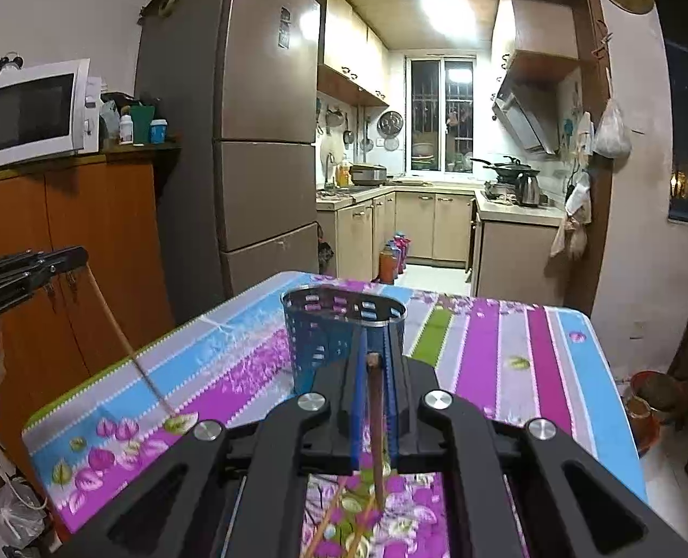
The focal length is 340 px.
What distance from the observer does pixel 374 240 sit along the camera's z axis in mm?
2639

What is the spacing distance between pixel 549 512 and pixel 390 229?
3.072 m

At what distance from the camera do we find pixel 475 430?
6.4cm

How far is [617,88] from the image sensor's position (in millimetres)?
880

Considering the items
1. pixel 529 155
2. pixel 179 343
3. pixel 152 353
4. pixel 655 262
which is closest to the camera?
pixel 152 353

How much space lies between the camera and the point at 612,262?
113.5 cm

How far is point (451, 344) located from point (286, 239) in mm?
896

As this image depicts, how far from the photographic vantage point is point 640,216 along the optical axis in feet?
3.352

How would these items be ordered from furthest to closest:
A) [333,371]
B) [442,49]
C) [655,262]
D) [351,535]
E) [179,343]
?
[442,49]
[655,262]
[179,343]
[351,535]
[333,371]

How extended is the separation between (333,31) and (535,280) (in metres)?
2.021

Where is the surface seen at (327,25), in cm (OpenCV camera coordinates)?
(-14.7, -161.5, 168.2)

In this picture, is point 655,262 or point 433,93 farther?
point 433,93

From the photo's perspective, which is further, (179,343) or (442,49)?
(442,49)

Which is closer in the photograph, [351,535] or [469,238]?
[351,535]

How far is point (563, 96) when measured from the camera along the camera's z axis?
1536 millimetres

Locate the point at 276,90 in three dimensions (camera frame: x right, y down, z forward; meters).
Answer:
(-0.260, -0.677, 1.056)

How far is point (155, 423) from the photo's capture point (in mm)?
367

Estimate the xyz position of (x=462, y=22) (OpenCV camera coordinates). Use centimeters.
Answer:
(97.9, -223.1, 212.7)

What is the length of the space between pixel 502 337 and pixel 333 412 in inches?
21.87

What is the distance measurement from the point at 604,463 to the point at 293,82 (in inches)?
55.74

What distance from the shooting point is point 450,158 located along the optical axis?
3.355 metres

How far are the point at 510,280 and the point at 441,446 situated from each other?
1785 millimetres

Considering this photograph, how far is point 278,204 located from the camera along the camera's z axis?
1.214 meters
